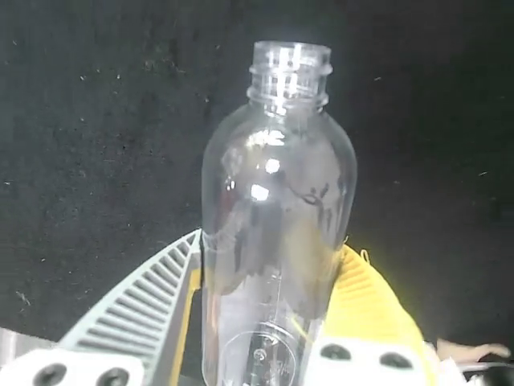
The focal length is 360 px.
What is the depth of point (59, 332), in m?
0.24
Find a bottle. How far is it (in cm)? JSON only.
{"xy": [279, 169], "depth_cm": 9.0}
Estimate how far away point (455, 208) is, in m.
0.20
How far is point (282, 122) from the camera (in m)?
0.09
